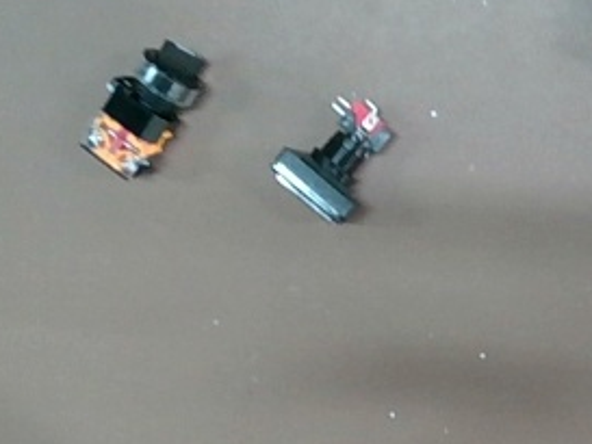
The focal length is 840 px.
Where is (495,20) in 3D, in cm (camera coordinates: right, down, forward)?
(11.1, -11.2, 46.5)

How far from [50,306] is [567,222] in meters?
0.322

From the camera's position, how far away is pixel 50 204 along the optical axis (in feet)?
1.774

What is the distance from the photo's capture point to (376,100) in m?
0.486

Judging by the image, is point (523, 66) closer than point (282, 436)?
Yes

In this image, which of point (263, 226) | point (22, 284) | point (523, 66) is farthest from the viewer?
point (22, 284)

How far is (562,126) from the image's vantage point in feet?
1.524

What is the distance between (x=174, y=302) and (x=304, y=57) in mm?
169

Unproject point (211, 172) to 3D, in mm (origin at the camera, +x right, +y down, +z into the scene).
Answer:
(-48, -29, 515)

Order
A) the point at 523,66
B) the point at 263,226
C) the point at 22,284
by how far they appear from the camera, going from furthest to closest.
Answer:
1. the point at 22,284
2. the point at 263,226
3. the point at 523,66

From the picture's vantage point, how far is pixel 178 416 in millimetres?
545

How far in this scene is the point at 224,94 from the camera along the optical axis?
0.506m

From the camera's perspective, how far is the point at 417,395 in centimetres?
50.8

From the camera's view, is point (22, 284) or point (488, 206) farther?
point (22, 284)

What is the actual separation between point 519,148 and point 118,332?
27.2 centimetres

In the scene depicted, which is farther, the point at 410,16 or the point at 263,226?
the point at 263,226

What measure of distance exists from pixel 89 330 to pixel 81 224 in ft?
0.220

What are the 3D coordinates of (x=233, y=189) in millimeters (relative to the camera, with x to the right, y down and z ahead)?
(-35, -19, 513)

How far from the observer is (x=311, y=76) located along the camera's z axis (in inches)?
19.40

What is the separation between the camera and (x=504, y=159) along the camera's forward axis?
475mm

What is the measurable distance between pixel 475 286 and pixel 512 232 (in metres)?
0.039

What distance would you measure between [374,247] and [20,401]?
9.96 inches

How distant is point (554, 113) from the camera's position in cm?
46.5
